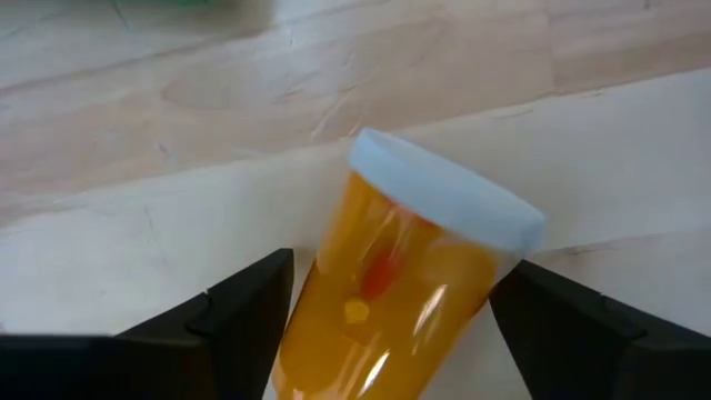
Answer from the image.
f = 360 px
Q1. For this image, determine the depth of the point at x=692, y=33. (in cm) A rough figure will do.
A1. The camera sees the point at x=692, y=33 at a depth of 10 cm.

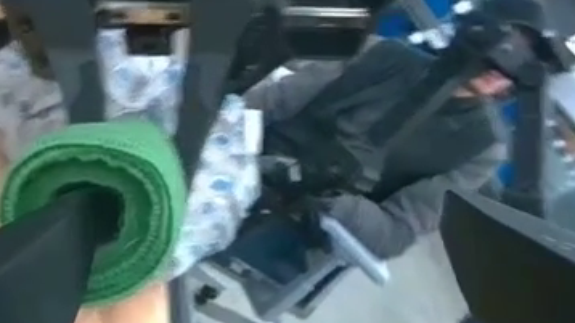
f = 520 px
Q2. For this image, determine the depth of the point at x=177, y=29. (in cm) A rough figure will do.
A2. The camera sees the point at x=177, y=29 at a depth of 20 cm.

